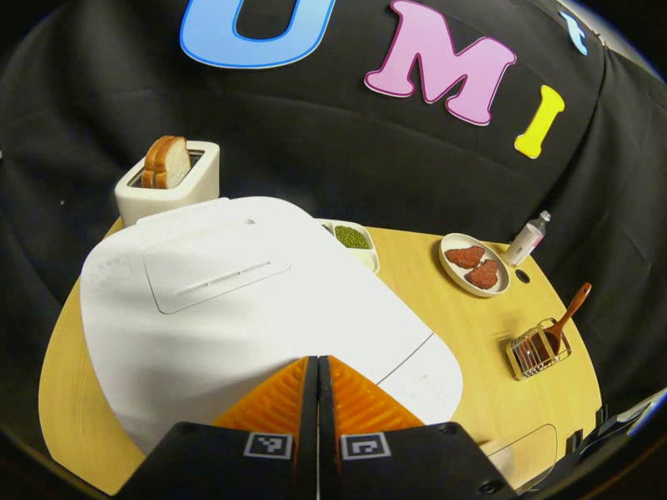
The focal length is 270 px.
**Question:** What distance separates the white rice cooker near [246, 309] from the camera? No need to be exact. Tell me briefly.
**Answer:** Around 163 millimeters.

**Question:** Could you estimate how far the small tilted bottle near [528, 238] is from the camera? No need to be exact. Tell me briefly.
**Answer:** Roughly 602 millimeters from the viewpoint.

**Question:** Give the range difference of the plate near [474, 264] relative to the white toaster near [169, 201]. No need to be exact. Tell me briefly.
**Answer:** By about 341 millimeters.

**Question:** From where the camera sits, does the surface at [221, 136] lie nearer than the surface at [359, 320]? Return a boolean.
**Answer:** false

**Question:** From this vantage point, how far off is the surface at [110, 205]? No need to be exact. Answer in a sentence.
**Answer:** Its depth is about 479 millimeters.

**Question:** How long would a straight line from the white toaster near [169, 201] to the surface at [221, 136] be? No need to be exact. Tell me briefly.
**Answer:** 261 millimeters or so.

